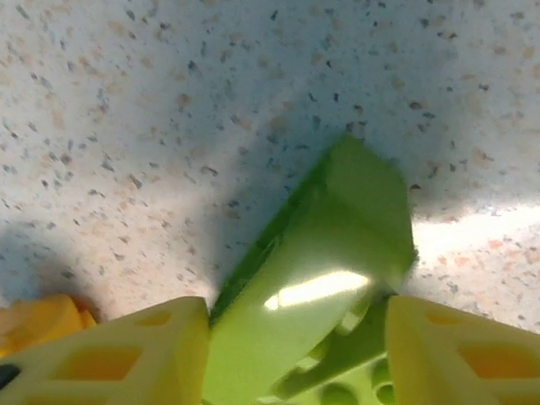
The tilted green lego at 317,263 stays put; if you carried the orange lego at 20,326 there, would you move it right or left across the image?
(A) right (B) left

A

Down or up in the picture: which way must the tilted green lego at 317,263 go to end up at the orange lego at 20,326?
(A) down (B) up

A

